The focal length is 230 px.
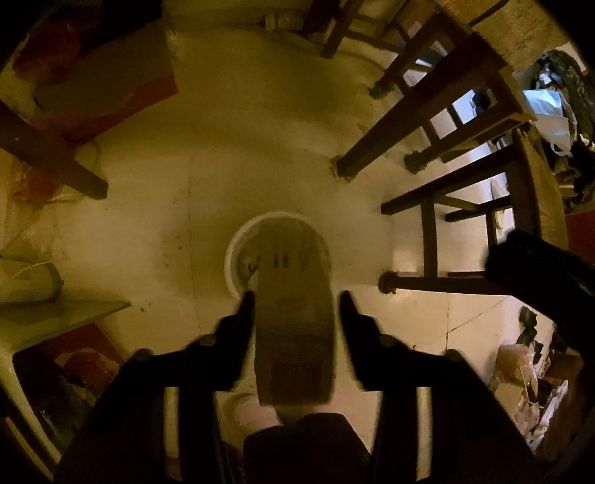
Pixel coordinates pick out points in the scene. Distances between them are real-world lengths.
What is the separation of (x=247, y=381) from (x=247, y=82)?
786 mm

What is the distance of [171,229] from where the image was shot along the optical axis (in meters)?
0.448

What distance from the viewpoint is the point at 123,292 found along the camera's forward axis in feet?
1.322

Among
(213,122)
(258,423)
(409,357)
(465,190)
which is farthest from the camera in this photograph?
(465,190)

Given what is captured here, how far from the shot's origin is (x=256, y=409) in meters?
0.424

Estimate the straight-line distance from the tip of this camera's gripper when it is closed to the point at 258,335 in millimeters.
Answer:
43

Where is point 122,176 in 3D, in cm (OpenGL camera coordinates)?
(-42.8, 15.5, -42.1)

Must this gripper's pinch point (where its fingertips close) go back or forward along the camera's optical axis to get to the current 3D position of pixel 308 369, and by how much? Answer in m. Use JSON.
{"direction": "back", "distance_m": 0.039}

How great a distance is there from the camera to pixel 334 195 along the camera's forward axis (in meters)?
0.554

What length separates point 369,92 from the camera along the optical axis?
0.638 meters

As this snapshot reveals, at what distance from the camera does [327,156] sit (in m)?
0.560

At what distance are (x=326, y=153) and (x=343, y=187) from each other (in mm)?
99

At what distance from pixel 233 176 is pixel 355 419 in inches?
30.05

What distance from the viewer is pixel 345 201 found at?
1.838 ft

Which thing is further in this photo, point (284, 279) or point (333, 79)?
point (333, 79)

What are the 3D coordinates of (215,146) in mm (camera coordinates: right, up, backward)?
(-195, 223, -488)

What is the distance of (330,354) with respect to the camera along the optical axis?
3.63 inches

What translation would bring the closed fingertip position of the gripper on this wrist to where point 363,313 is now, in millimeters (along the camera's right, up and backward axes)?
(168, -153, -421)

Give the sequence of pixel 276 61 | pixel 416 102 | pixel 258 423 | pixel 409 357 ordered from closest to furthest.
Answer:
pixel 409 357, pixel 416 102, pixel 258 423, pixel 276 61

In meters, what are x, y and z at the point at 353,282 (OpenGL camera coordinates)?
(0.138, -0.103, -0.549)

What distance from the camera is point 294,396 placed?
9.1 cm

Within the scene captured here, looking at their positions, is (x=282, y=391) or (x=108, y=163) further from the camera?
(x=108, y=163)

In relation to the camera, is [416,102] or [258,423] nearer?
[416,102]

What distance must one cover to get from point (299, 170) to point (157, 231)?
0.362 metres

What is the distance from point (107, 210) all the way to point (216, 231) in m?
0.293

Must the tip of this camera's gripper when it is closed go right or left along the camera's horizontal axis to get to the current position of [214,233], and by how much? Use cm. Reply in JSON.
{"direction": "left", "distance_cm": 17.9}

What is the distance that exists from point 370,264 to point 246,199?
1.128ft
